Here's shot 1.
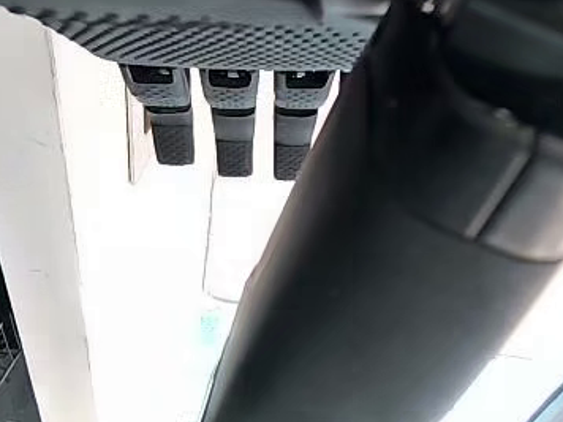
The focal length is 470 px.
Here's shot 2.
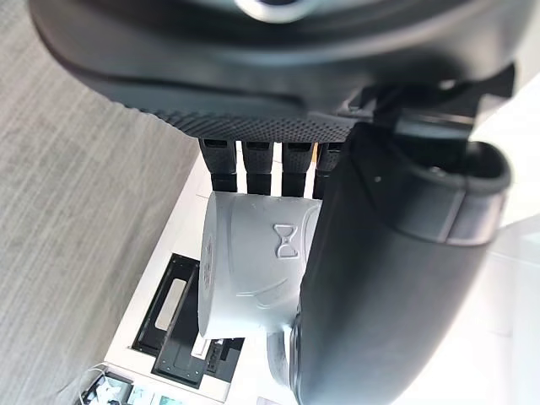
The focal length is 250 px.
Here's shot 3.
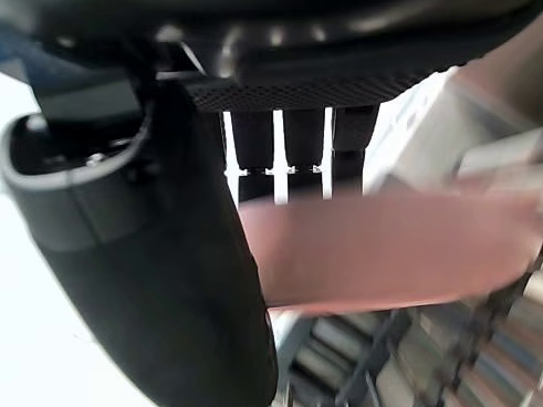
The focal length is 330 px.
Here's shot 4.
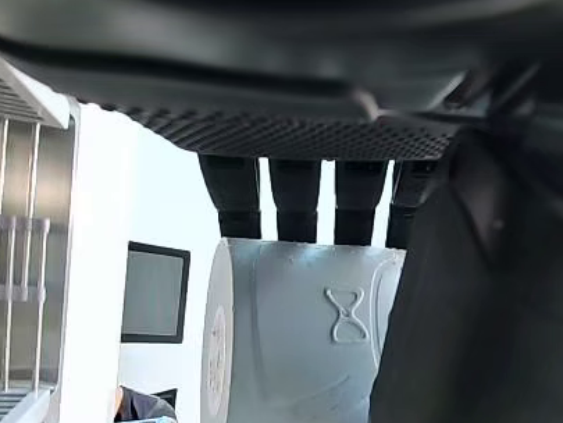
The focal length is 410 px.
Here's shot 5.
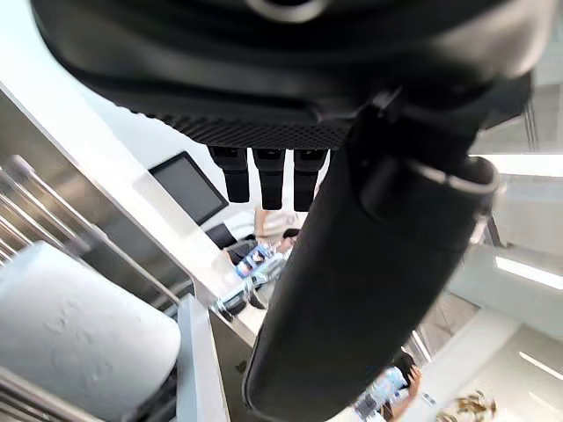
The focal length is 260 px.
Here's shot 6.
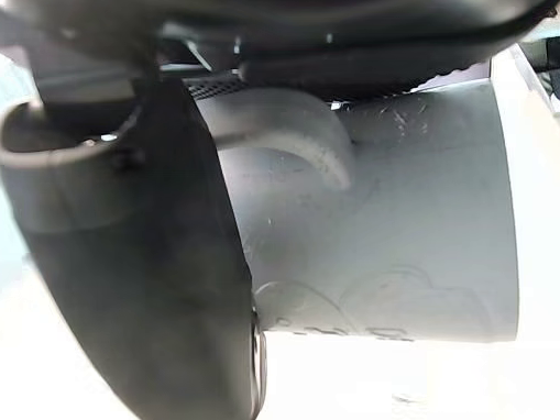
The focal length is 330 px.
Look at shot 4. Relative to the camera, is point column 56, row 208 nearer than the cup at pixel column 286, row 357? nope
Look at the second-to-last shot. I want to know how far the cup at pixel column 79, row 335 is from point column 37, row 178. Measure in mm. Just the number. 232
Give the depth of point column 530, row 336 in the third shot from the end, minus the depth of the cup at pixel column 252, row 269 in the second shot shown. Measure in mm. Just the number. -69
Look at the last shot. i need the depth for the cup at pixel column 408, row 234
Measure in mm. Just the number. 80
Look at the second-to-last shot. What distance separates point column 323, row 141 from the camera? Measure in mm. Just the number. 77
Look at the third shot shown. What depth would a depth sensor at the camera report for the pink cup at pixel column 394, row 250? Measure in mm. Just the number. 90
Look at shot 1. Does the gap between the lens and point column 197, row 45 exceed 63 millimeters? yep
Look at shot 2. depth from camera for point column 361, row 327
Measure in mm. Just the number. 52
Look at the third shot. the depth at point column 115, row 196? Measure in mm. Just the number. 46
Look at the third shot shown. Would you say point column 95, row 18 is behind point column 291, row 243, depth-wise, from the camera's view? nope
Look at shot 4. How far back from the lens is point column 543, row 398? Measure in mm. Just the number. 43
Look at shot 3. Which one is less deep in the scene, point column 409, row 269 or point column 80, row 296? point column 80, row 296
